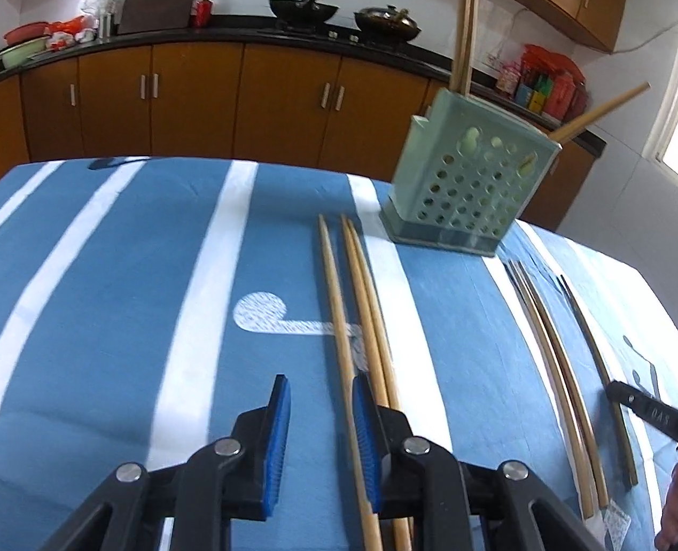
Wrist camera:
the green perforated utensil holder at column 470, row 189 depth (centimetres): 26.0
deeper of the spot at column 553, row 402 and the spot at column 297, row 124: spot at column 297, row 124
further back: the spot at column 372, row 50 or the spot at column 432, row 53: spot at column 432, row 53
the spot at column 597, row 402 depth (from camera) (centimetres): 20.6
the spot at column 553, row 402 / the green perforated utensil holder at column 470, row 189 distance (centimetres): 18.6
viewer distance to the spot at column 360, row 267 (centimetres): 24.4
